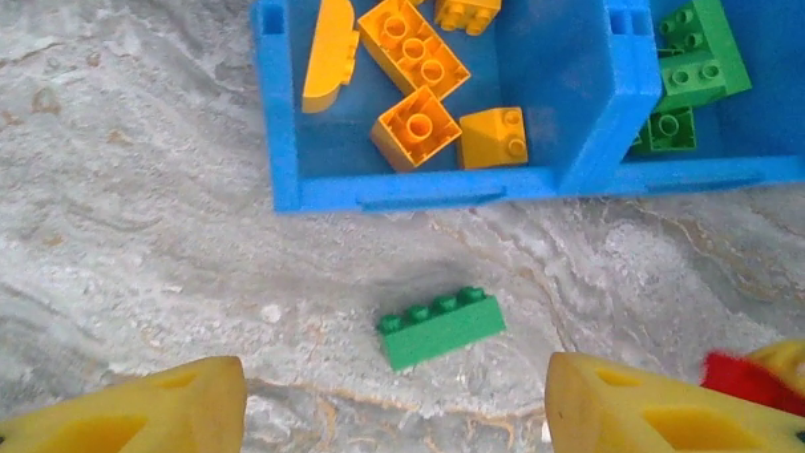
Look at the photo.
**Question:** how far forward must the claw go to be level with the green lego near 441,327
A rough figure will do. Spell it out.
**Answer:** fourteen centimetres

